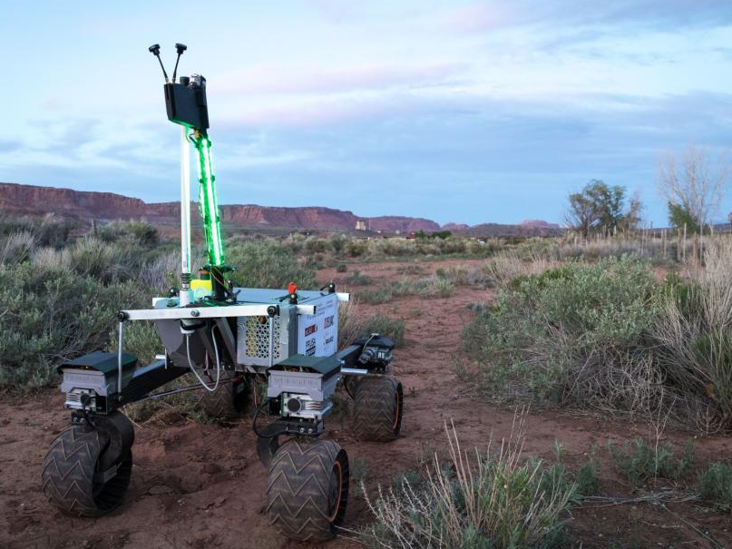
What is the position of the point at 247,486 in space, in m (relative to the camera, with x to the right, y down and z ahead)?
(-0.82, 1.46, 4.27)

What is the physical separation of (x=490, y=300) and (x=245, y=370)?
968 centimetres

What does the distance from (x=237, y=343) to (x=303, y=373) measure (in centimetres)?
87

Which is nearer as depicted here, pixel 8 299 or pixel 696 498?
pixel 696 498

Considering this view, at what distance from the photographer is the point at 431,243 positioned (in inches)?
1459

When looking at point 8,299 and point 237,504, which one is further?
point 8,299

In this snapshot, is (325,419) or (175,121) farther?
(325,419)

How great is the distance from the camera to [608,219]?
37.3m

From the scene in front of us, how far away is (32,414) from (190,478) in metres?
2.52

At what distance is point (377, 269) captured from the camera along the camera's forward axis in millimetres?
22856

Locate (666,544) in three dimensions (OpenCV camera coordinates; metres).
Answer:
(1.65, 1.49, 3.43)

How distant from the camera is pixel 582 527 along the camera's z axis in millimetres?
3608

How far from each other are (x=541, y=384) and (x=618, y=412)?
74 cm

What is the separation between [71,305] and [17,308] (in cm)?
75

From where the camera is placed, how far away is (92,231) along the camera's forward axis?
19603 mm

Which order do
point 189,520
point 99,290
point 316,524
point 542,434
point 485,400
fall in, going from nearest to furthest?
1. point 316,524
2. point 189,520
3. point 542,434
4. point 485,400
5. point 99,290

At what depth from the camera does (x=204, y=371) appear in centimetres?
412

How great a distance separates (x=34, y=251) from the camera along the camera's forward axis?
11.4 m

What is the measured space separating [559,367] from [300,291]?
2869 mm

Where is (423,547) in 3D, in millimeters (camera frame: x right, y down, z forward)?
(271, 1299, 2956)

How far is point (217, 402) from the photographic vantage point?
18.2 feet

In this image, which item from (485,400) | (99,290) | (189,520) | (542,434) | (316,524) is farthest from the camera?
(99,290)

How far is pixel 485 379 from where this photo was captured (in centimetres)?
689
